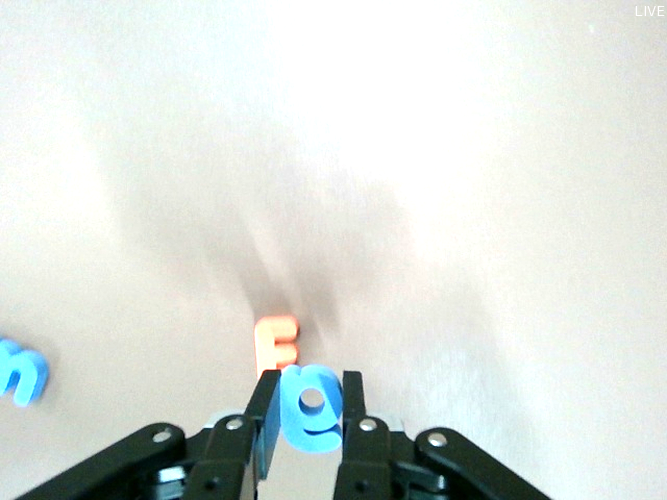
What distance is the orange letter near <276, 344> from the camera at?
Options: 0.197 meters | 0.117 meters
0.197 meters

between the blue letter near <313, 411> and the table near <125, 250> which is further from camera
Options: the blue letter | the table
the table

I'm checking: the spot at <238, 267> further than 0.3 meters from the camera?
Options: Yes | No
No

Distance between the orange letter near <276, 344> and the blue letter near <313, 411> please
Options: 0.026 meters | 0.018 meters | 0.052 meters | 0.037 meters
0.052 meters

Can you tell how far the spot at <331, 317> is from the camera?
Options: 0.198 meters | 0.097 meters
0.198 meters

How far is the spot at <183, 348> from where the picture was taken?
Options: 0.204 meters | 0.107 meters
0.204 meters

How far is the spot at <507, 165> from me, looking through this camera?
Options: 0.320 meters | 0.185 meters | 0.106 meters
0.185 meters

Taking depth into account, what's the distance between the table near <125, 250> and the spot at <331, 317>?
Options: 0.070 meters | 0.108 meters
0.108 meters

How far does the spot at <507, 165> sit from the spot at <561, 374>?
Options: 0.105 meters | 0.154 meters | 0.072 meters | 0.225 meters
0.105 meters

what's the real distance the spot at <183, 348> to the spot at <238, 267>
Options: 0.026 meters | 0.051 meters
0.051 meters

